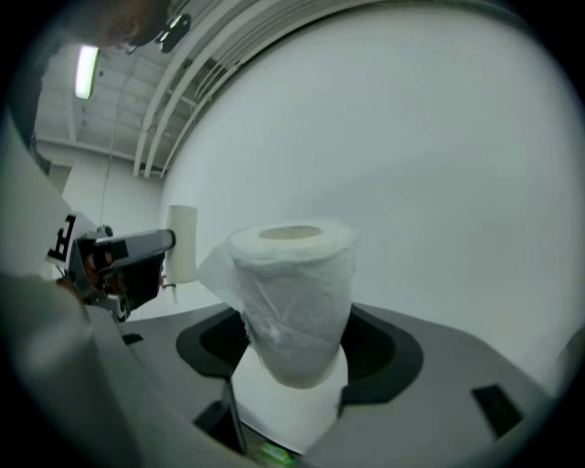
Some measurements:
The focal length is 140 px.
(1) What's the depth to the point at [265, 150]?
Solution: 398 millimeters
(2) What's the depth to the point at [187, 177]?
Solution: 816 millimeters
(3) What's the depth to the point at [320, 164]?
Solution: 297 millimeters
(4) What's the depth to the point at [324, 116]?
Solution: 304 millimeters
(5) What's the depth to the point at [225, 229]?
Solution: 457 millimeters
(6) What's the depth to the point at [247, 164]?
Solution: 437 millimeters
